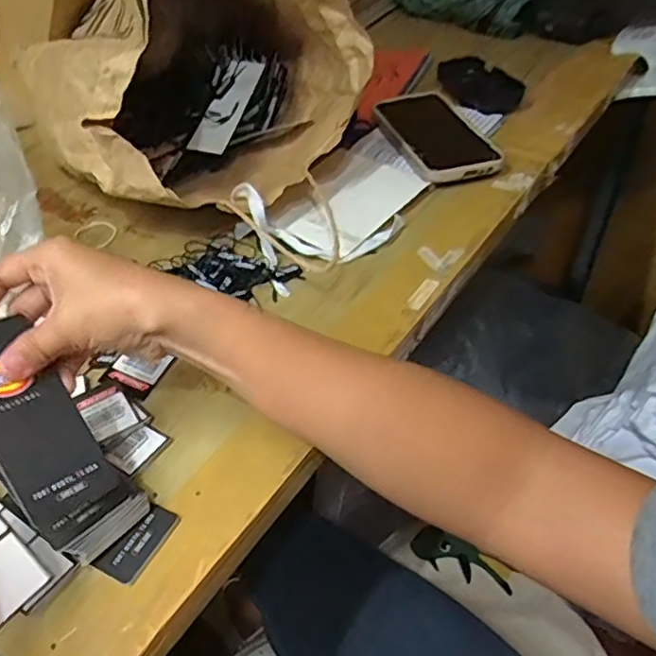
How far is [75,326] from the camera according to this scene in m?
0.302

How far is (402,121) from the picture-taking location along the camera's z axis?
2.272 ft

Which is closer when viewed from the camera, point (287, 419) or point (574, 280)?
point (287, 419)

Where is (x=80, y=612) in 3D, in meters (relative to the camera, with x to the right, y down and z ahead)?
(-0.133, 0.153, 0.303)

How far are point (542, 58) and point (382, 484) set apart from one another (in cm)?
73.4

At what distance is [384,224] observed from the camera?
0.554 metres

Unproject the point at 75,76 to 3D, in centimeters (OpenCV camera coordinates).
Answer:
(-19.9, -19.3, 49.6)

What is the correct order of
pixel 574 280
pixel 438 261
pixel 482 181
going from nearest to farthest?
pixel 438 261, pixel 482 181, pixel 574 280

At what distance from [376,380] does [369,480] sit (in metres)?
0.058

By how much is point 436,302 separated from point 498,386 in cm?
56.3

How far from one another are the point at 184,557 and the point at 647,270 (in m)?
1.156

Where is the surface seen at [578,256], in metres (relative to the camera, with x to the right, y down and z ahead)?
(0.480, -0.127, 1.269)

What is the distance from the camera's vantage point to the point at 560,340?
113.6 cm

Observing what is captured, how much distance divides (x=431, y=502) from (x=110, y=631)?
0.183 m

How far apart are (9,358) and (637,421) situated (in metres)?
0.610

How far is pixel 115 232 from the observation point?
584mm

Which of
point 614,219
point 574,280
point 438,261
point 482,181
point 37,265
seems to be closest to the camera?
point 37,265

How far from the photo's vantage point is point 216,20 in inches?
27.08

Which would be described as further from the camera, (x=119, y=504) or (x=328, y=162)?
(x=328, y=162)

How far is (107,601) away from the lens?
0.307 metres

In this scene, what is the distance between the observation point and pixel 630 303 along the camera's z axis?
1.294 metres

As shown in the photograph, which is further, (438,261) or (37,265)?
(438,261)

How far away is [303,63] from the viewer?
646mm
